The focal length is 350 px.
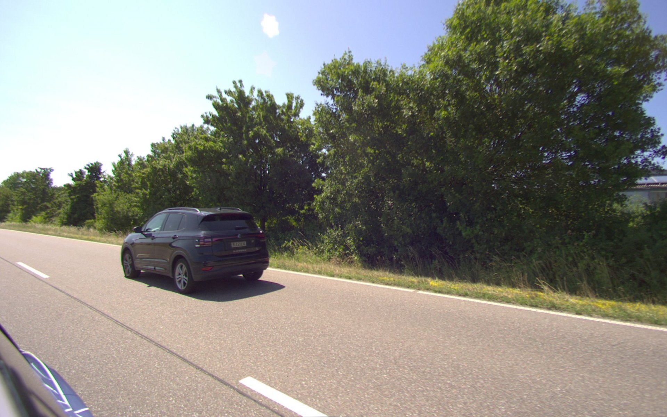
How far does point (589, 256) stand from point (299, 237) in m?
6.52

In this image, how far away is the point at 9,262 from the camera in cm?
1127

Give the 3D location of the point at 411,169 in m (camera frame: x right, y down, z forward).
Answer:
(2.19, -0.97, 9.08)

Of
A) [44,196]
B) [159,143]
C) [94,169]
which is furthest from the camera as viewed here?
[44,196]

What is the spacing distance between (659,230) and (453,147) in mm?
4882

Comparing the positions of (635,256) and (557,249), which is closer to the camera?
(635,256)

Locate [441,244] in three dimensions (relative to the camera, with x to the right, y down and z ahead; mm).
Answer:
(3181, 1001, 9717)

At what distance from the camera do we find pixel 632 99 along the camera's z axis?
6.67 metres

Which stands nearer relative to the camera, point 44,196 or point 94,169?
point 94,169

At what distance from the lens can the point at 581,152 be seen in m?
7.57

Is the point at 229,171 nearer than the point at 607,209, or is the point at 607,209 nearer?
the point at 607,209

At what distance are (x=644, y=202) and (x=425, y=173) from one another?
509cm

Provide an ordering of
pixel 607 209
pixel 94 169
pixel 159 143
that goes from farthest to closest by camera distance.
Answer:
pixel 94 169 > pixel 159 143 > pixel 607 209

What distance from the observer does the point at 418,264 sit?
30.8 feet

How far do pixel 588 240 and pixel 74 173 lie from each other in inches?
1754

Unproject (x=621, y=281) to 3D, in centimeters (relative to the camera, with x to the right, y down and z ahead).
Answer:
(558, 138, 660)

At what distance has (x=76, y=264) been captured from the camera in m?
10.5

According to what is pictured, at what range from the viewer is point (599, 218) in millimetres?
7921

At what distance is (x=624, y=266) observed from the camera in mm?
7088

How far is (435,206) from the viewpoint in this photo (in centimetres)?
1131

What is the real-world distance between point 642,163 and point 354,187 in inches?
287

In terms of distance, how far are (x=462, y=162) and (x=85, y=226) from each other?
39048 mm

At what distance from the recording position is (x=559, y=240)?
766cm
